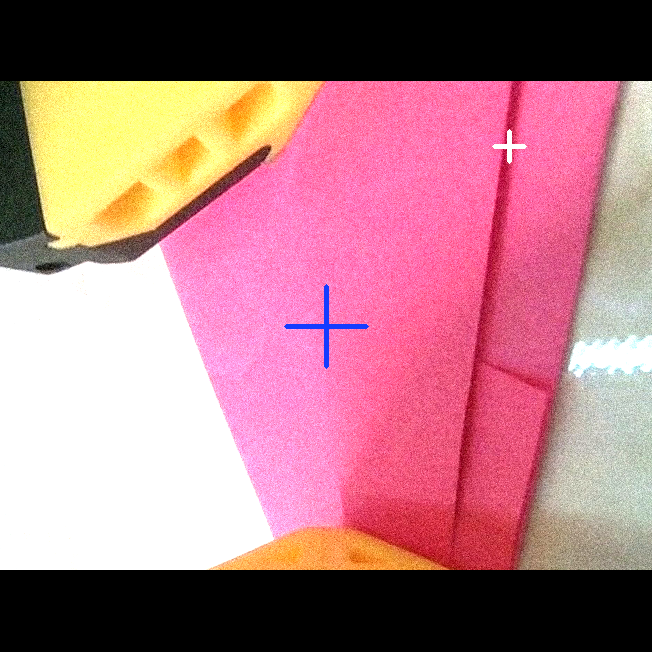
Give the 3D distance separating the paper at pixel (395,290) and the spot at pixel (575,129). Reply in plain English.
Looks like 0.031 m.

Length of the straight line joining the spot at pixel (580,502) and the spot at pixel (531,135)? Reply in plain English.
Looks like 0.044 m.

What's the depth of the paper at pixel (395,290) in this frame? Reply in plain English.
0.080 m.

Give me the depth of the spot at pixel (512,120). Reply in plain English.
Around 0.065 m.

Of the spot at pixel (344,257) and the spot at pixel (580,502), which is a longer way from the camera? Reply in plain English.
The spot at pixel (344,257).

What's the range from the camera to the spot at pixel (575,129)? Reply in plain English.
Estimated at 0.061 m.

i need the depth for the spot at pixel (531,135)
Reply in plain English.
0.064 m or so.

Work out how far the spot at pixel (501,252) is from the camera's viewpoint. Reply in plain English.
The depth is 0.068 m.

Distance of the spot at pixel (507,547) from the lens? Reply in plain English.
It's about 0.071 m away.

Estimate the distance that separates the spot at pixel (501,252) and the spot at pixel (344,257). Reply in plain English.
About 0.026 m.

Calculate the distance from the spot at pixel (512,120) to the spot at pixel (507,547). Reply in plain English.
Estimated: 0.054 m.

